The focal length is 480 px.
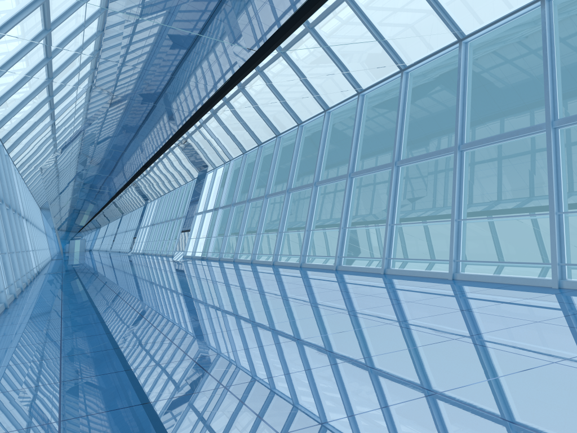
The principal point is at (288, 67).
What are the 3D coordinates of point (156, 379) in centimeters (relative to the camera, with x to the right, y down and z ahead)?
(-97, 230, 352)

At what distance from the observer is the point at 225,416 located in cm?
271

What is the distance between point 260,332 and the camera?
4920mm

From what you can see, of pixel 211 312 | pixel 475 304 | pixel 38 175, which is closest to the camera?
pixel 475 304

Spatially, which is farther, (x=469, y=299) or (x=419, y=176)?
(x=419, y=176)

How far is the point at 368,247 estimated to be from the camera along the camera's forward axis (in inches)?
1489

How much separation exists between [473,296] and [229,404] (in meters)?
4.38

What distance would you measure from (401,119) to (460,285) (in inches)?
175

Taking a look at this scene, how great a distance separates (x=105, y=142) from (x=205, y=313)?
909 cm

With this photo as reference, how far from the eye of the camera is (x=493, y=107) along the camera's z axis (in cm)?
5188

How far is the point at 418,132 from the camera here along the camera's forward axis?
46833mm

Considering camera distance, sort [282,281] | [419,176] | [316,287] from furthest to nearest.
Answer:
1. [419,176]
2. [282,281]
3. [316,287]

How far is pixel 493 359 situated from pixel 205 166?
20573 mm

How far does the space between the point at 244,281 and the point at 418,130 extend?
39.0 meters

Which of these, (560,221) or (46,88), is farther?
(46,88)

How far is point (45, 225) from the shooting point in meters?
20.0

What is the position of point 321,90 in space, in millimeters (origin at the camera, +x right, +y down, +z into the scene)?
(793, 547, 11476)

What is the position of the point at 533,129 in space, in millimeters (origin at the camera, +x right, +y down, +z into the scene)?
(3890, 988, 7581)

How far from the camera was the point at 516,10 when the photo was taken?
28.5 ft

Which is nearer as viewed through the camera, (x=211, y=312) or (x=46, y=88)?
(x=211, y=312)

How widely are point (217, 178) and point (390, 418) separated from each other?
859 inches

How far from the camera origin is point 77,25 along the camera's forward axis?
23.1 feet

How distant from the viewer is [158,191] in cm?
3261
